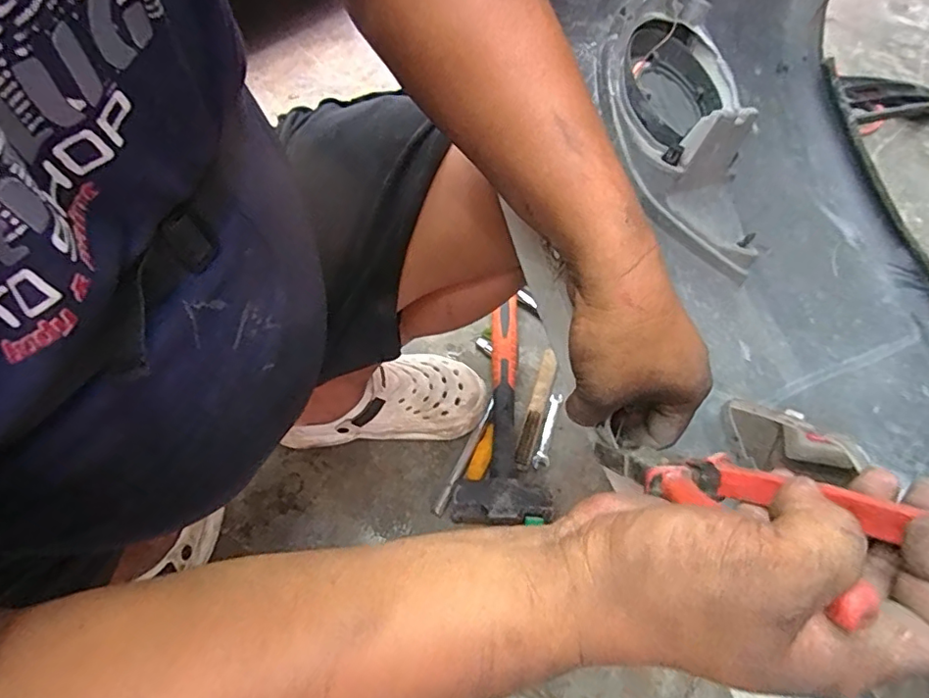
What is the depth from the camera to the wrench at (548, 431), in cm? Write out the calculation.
Edge pixels: (555, 394), (539, 469)
Actual size parallel to the image plane ≈ 10.8 cm
Size in pixels = √((555 − 539)² + (469 − 394)²) = 77 px
Focal length ≈ 550 px
Distance from the camera = focal length × actual size / size in pixels = 550 × 10.8 / 77 = 77.1 cm
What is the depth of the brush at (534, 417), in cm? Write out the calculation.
Edge pixels: (552, 350), (520, 469)
Actual size parallel to the image plane ≈ 17.6 cm
Size in pixels = √((552 − 520)² + (469 − 350)²) = 123 px
Distance from the camera = focal length × actual size / size in pixels = 550 × 17.6 / 123 = 78.7 cm
